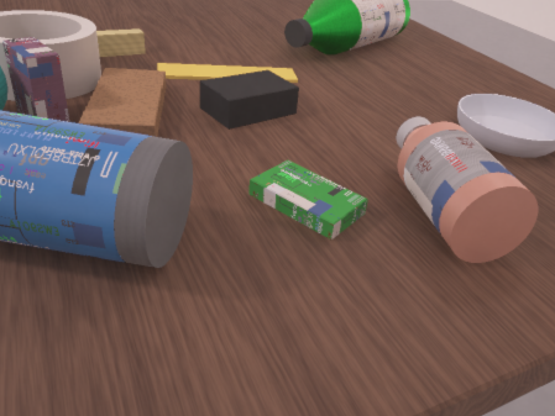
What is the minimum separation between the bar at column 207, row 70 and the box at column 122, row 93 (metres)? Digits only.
0.024
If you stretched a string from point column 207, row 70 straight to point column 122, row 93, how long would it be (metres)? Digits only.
0.121
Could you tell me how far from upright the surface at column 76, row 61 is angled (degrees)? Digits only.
0
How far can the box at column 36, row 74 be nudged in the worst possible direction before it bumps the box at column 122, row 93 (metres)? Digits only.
0.012
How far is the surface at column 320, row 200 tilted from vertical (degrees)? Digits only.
90
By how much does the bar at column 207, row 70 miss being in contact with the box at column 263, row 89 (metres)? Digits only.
0.037
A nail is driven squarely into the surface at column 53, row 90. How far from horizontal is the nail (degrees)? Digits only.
0
